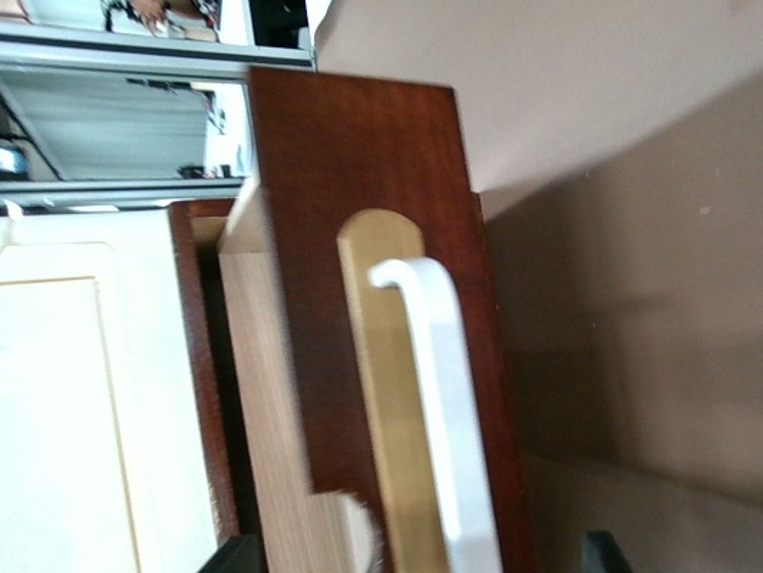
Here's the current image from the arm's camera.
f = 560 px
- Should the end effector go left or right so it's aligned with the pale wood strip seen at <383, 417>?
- Going by the photo, left.
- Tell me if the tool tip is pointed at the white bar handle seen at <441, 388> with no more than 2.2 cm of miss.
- No
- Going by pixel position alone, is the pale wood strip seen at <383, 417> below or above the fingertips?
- The pale wood strip seen at <383, 417> appears above the fingertips in the image.
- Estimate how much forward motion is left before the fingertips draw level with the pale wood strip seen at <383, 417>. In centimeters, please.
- 0.9 cm or so.
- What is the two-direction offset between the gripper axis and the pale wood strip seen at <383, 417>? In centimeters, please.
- You'd move 1.0 cm to the left and 2.7 cm up.
